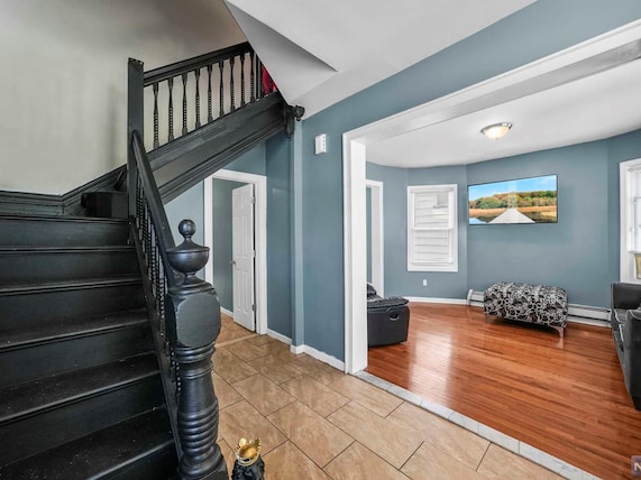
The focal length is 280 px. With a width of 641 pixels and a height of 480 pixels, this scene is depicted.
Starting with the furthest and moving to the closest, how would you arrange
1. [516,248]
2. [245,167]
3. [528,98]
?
1. [516,248]
2. [245,167]
3. [528,98]

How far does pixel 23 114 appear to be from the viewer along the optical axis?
2.36 m

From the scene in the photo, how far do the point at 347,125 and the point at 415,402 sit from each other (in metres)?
2.39

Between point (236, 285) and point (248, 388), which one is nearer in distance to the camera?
point (248, 388)

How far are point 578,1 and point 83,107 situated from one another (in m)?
3.74

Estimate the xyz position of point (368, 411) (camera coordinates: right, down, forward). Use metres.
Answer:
(0.36, 1.25, 2.02)

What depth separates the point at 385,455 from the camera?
160 cm

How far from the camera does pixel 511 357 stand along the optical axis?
9.51ft

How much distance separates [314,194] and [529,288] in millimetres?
3442

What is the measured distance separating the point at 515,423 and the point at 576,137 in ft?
12.8

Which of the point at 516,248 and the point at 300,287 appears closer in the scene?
the point at 300,287

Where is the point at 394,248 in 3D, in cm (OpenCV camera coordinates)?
(146, 16, 542)

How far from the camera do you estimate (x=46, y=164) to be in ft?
8.10

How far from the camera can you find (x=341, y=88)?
2.41 meters

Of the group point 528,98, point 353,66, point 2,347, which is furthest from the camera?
point 528,98

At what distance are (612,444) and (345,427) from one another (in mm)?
1628

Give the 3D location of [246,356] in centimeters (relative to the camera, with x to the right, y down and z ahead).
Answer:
(-79, 124, 297)

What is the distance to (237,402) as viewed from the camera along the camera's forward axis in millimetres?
2157

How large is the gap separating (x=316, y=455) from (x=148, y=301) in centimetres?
129

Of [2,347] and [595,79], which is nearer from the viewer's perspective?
[2,347]

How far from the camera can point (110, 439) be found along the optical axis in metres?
1.07

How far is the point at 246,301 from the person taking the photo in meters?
3.84

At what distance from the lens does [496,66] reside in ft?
5.32
